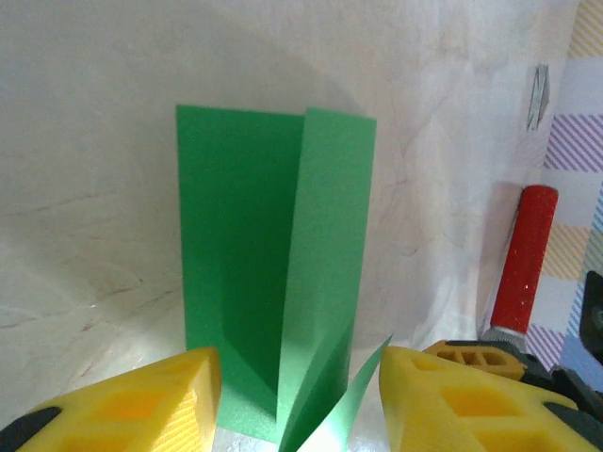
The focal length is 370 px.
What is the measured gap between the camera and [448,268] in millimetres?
302

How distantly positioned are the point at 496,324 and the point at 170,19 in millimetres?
474

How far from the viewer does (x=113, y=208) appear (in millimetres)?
91

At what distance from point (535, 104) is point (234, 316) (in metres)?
0.474

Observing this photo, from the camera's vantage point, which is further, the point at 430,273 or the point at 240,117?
the point at 430,273

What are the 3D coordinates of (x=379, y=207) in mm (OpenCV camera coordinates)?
(43, -10, 193)

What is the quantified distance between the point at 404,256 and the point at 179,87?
6.89 inches

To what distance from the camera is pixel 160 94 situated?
3.72 inches

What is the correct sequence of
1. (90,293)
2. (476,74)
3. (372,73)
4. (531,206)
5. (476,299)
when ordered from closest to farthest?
(90,293) < (372,73) < (476,74) < (476,299) < (531,206)

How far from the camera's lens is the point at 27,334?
0.269 feet

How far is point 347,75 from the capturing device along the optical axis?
0.498 feet

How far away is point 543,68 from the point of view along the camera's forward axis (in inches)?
16.98

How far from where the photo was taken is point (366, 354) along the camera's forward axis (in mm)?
217

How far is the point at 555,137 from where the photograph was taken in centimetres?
59.1

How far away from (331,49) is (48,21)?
9.6 centimetres

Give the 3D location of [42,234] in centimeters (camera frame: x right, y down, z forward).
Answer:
(-5.6, 0.2, 8.1)

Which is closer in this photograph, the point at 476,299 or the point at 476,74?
the point at 476,74

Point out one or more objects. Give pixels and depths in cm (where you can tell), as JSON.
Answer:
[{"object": "paper", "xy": [254, 245]}, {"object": "red cylinder", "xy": [523, 254], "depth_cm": 44.5}]
